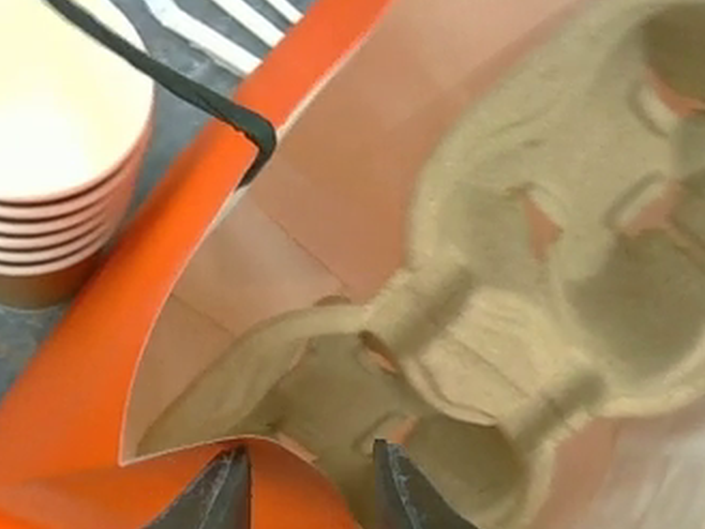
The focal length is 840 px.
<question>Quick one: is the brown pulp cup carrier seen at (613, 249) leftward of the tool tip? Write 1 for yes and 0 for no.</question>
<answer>0</answer>
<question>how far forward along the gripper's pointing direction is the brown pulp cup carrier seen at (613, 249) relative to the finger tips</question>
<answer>Around 9.3 cm to go.</answer>
